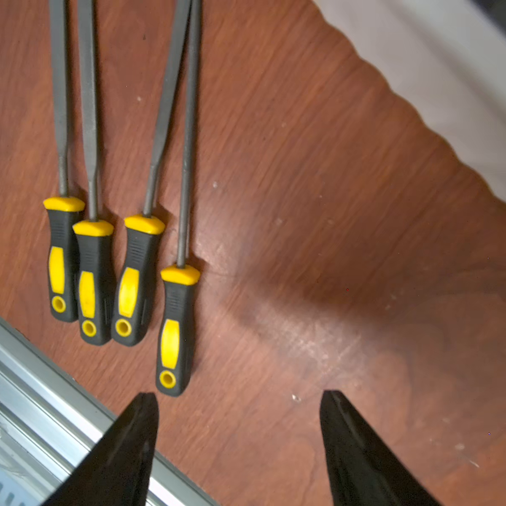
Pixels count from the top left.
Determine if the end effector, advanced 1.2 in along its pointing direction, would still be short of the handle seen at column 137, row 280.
yes

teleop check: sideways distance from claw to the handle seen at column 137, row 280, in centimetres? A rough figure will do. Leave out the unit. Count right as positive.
-5

